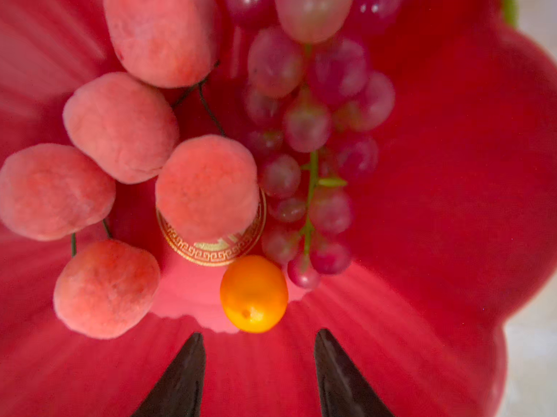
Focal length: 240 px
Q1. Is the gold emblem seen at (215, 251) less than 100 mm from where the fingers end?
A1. yes

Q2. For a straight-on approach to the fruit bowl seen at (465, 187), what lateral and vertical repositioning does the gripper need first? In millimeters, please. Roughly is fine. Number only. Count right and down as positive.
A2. 75, -54

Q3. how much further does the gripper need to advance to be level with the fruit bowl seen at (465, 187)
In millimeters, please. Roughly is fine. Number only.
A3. 18

